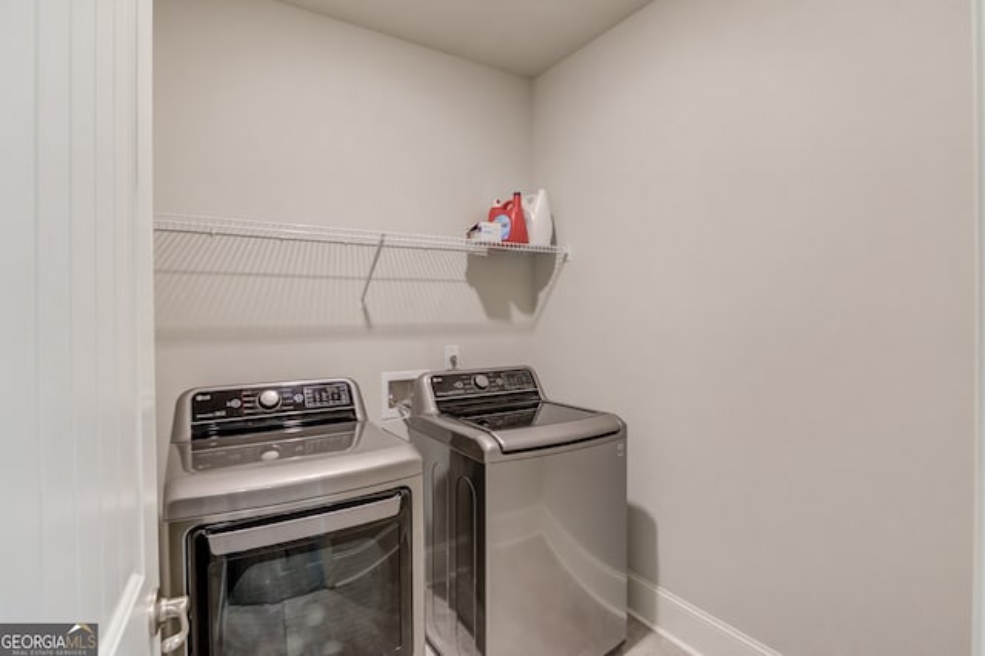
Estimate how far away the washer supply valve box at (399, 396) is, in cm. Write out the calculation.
Opposite edges: (399, 370), (399, 417)
Actual size ≈ 21.6 cm
Size in pixels = 417 − 370 = 47 px
Focal length ≈ 470 px
Distance from the camera = focal length × actual size ÷ size in pixels = 470 × 21.6 ÷ 47 = 216.0 cm
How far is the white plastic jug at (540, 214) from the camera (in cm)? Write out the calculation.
Opposite edges: (536, 190), (545, 247)
Actual size ≈ 28.5 cm
Size in pixels = √((545 − 536)² + (247 − 190)²) = 58 px
Distance from the camera = focal length × actual size ÷ size in pixels = 470 × 28.5 ÷ 58 = 230.9 cm
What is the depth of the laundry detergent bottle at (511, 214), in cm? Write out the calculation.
Opposite edges: (515, 191), (515, 244)
Actual size ≈ 25.5 cm
Size in pixels = 244 − 191 = 53 px
Distance from the camera = focal length × actual size ÷ size in pixels = 470 × 25.5 ÷ 53 = 226.1 cm
